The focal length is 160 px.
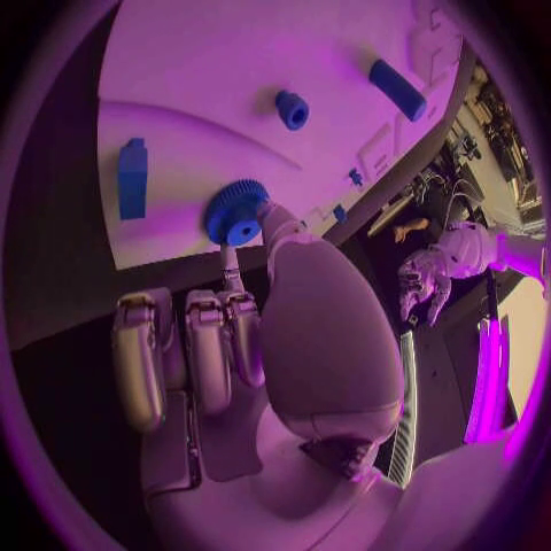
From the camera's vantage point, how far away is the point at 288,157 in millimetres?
101

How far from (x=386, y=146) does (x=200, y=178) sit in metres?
0.224

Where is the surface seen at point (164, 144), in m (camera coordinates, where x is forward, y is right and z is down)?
(0.055, -0.053, -0.052)

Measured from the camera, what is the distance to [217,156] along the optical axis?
0.079 meters

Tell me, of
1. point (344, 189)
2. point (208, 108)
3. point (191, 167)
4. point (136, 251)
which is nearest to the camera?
point (208, 108)

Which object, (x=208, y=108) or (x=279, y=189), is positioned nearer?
(x=208, y=108)

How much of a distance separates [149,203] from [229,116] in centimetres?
6.5

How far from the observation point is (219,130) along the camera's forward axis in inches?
2.59

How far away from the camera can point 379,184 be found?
0.910 feet

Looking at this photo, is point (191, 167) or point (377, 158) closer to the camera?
point (191, 167)

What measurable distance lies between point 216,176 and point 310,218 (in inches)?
7.18

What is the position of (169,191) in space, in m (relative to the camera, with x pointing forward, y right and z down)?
(0.078, -0.063, -0.042)

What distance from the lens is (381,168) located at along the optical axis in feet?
0.633

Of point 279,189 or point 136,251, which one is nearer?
point 136,251

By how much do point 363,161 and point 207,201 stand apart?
0.187 m

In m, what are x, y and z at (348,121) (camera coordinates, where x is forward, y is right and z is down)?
(0.093, 0.063, -0.100)

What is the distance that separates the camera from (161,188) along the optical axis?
7.4cm

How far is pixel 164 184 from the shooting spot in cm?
7.3

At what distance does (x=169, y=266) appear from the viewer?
142 millimetres

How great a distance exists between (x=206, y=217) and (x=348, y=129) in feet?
0.451

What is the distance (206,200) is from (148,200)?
1.62 inches

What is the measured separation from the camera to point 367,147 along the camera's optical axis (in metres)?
0.137

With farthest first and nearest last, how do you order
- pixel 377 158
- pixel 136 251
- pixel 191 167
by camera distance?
pixel 377 158
pixel 136 251
pixel 191 167
